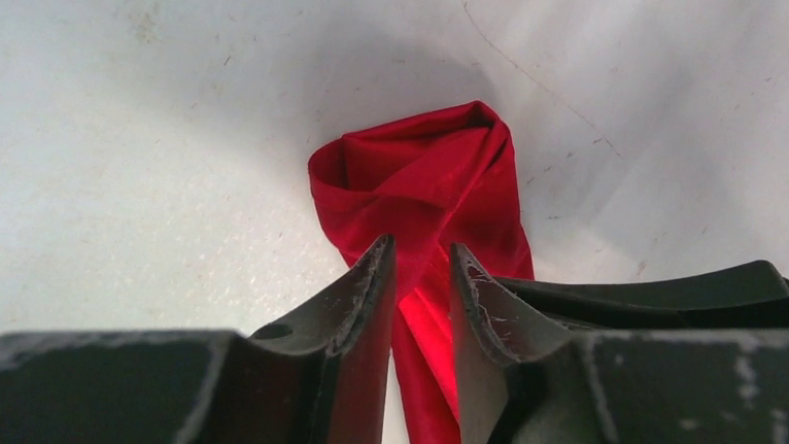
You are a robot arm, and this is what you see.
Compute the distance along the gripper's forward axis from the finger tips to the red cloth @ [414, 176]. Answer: 3.0 centimeters
